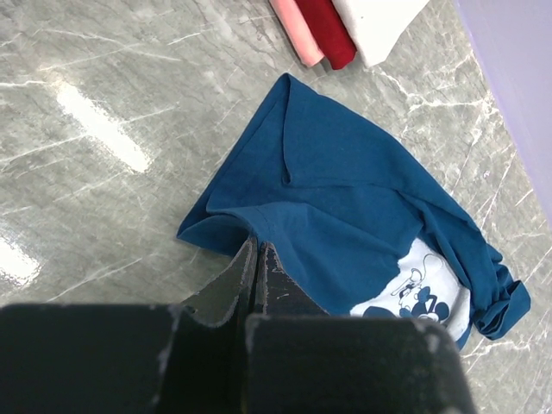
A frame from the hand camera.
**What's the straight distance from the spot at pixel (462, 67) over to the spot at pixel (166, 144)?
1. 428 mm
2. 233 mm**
1.

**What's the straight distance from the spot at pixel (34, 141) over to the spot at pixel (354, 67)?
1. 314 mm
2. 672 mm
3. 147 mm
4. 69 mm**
1.

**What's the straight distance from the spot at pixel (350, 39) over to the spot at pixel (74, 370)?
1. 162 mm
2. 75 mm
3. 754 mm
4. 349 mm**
4.

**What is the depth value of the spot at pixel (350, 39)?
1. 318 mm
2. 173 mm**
1.

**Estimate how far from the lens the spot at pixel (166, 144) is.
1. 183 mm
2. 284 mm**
2.

